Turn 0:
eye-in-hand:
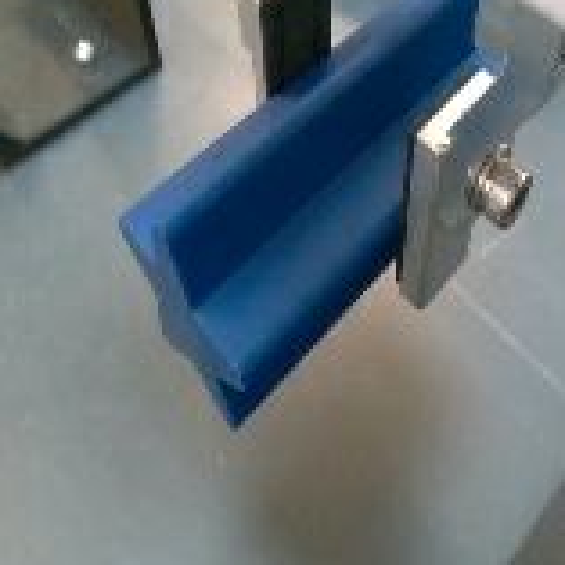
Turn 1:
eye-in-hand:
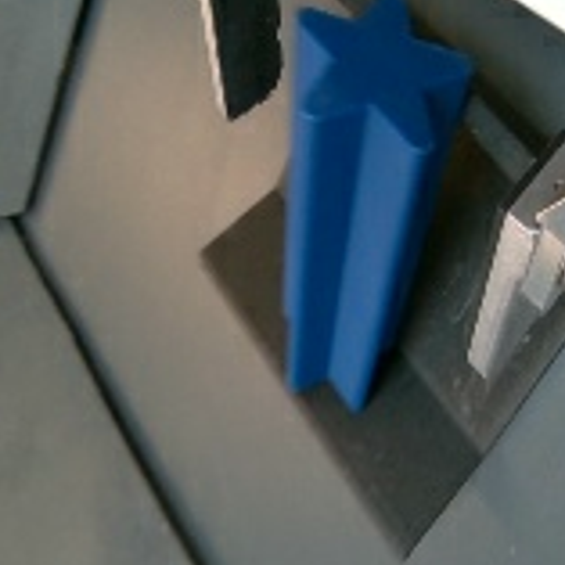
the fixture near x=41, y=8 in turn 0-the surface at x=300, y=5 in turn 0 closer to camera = the surface at x=300, y=5 in turn 0
